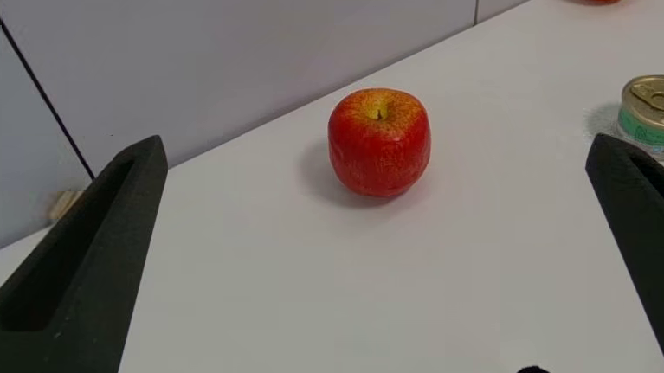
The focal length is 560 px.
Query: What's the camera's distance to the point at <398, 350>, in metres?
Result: 0.358 m
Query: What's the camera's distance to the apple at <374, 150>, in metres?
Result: 0.394 m
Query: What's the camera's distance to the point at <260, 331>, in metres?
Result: 0.378 m
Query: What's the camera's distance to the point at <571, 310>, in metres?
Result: 0.362 m
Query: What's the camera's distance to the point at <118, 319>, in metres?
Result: 0.092 m
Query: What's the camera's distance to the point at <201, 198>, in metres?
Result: 0.466 m
